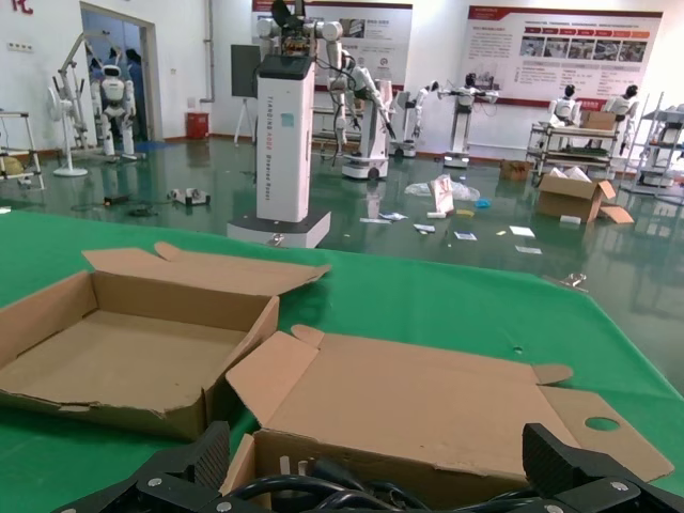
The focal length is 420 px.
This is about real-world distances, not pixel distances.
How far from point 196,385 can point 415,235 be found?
3.19 m

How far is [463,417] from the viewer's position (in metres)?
0.34

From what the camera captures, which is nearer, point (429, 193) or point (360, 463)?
point (360, 463)

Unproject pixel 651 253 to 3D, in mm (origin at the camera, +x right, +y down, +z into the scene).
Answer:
(2561, -44, 3454)

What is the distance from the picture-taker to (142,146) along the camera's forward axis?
6.72m

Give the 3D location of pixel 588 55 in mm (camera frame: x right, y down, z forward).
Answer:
(3509, -2935, 5953)

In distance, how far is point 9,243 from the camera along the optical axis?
71.4 cm

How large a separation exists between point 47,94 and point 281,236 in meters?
4.29

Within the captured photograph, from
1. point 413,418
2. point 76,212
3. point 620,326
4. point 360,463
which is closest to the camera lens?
point 360,463

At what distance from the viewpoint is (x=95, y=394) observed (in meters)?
0.38

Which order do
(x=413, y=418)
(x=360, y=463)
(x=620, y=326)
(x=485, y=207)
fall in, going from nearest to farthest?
(x=360, y=463) → (x=413, y=418) → (x=620, y=326) → (x=485, y=207)

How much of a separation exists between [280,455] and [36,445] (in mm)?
199

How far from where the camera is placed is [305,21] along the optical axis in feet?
8.01

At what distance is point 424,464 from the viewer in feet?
0.89

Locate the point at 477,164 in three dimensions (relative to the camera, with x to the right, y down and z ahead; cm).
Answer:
(214.1, -153.2, 673.7)

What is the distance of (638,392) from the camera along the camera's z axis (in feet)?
1.43

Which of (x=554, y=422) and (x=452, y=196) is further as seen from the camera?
(x=452, y=196)

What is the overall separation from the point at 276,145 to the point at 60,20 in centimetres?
424.4

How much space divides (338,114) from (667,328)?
93.96 inches

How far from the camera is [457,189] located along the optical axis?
4945mm

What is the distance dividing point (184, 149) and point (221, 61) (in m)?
1.57

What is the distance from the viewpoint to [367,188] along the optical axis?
16.584 feet
